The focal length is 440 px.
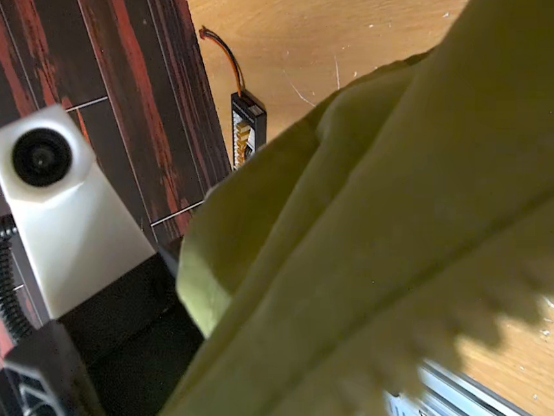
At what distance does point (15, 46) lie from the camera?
1.966 ft

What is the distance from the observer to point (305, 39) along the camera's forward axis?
451mm

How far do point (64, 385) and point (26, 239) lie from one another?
3.68 inches

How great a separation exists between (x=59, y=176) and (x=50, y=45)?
1.947 feet

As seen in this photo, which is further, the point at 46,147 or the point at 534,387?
the point at 534,387

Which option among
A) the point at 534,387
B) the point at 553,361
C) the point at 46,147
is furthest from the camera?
the point at 534,387

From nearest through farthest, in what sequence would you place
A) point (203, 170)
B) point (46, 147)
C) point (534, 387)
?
point (46, 147)
point (534, 387)
point (203, 170)

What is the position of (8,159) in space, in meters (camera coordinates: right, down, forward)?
(-0.098, -0.016, 0.146)

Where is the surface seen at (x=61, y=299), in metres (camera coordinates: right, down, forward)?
(-0.082, 0.032, 0.159)

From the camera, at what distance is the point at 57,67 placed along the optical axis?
63.8 centimetres

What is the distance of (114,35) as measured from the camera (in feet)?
2.213

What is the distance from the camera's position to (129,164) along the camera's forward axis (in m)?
0.732

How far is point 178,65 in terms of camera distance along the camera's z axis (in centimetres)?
74.2

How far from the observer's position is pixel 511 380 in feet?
1.348

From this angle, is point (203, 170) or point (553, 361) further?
point (203, 170)

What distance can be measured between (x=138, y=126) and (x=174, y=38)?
15.9 cm

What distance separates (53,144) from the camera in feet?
0.504

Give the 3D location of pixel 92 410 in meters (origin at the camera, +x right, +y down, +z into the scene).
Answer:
(-0.036, 0.037, 0.084)

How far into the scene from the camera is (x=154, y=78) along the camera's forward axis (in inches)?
28.53

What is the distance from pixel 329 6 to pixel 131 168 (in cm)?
46.5

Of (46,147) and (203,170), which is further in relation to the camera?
(203,170)

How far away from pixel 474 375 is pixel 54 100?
647 millimetres
